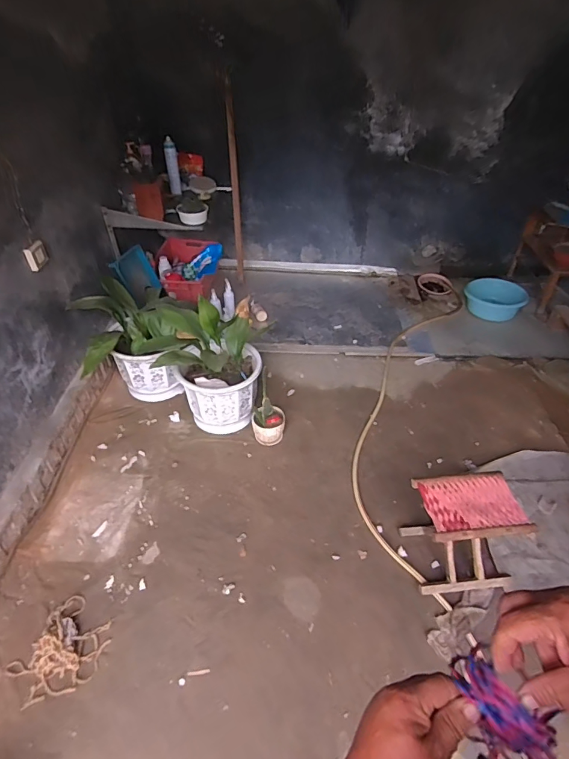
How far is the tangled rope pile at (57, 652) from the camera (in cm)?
125.2
